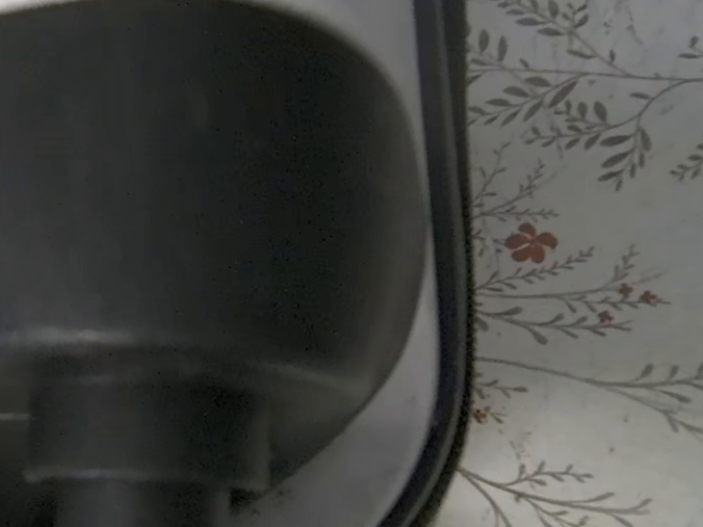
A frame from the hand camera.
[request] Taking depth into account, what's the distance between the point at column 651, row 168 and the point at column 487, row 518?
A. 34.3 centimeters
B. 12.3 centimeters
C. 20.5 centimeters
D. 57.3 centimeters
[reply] B. 12.3 centimeters
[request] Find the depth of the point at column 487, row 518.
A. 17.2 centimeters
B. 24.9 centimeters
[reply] B. 24.9 centimeters
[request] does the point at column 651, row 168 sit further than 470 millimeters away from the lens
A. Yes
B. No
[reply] B. No
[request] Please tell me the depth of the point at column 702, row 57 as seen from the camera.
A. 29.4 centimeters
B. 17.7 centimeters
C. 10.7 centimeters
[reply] A. 29.4 centimeters
